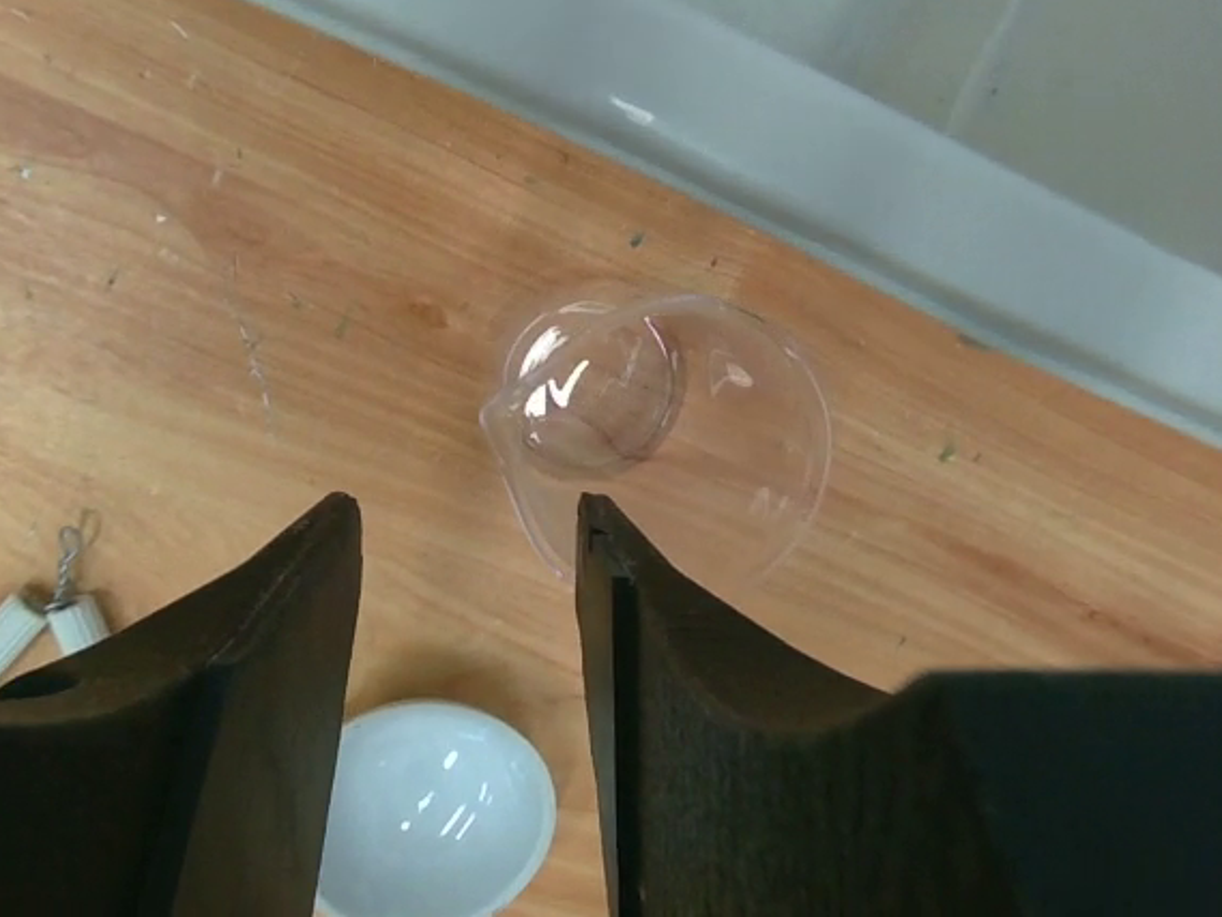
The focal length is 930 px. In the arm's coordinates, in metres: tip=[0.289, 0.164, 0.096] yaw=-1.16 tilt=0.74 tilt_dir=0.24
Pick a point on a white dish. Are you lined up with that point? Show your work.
White dish: pixel (439, 823)
Going straight down, the gripper lands at: (433, 432)
Error right in the image ≈ -0.001 m
Error up in the image ≈ -0.095 m
Image right, in the arm's axes = (cos(yaw), sin(yaw)) = (cos(-1.16), sin(-1.16)) = (0.399, -0.917)
Image up, in the arm's axes = (-sin(yaw), cos(yaw)) = (0.917, 0.399)
Move = error right × image right + error up × image up = -0.001 × (0.399, -0.917) + (-0.095) × (0.917, 0.399) = (-0.088, -0.037) m
Target = tip + move = (0.289, 0.164) + (-0.088, -0.037) = (0.201, 0.127) m
Length of the move = √((-0.088)² + (-0.037)²) = 0.095 m
Lined up (within 0.02 m)? 0.095 ≥ 0.02, so no
